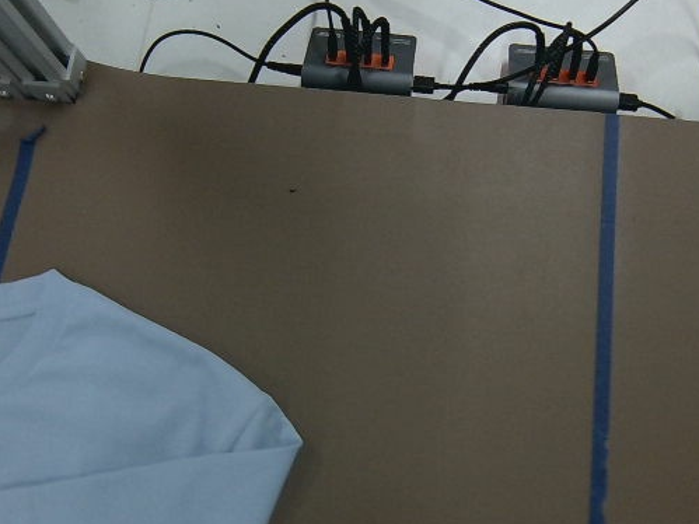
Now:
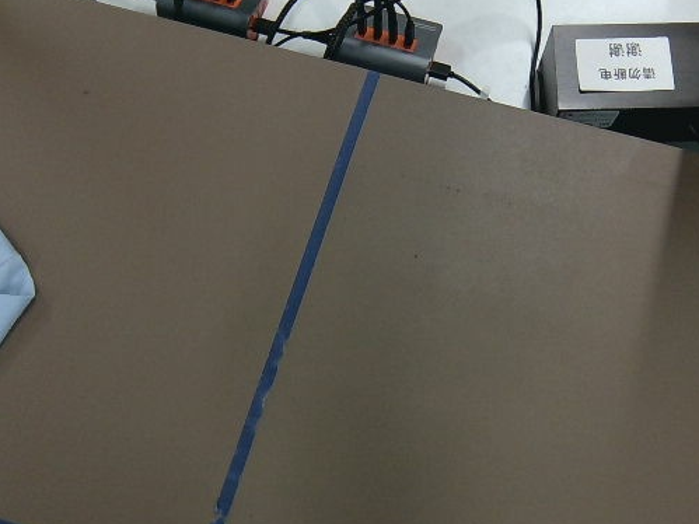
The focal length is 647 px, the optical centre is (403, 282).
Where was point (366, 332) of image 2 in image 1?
[695, 407]
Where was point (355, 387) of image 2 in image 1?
out of view
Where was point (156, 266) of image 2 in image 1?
[434, 377]
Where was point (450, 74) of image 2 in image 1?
[639, 104]
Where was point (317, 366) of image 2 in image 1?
[653, 457]
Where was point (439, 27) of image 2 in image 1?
[611, 56]
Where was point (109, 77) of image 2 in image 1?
[316, 169]
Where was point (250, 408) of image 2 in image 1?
[593, 523]
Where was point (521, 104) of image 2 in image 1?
out of view
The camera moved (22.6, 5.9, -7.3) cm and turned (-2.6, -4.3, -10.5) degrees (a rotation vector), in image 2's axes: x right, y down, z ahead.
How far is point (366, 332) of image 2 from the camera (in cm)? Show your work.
Same point in image 1: (695, 407)
Lens distortion: small
Without the rotation = (695, 407) rotated by (2.6, 4.3, 10.5) degrees = (726, 438)
Parallax in x = 726 - 366 = 360 px
Pixels from centre = 726 - 403 = 323 px
Depth = (focal length * move right - pixels from centre * move ahead) / parallax = (647 * 22.6 - 323 * (-7.3)) / 360 = (14622.2 - (-2357.9)) / 360 = 16980.1 / 360 = 47.2 cm
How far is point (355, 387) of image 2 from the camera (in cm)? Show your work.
Same point in image 1: out of view, so can't triangulate
Depth ~ 46.2 cm
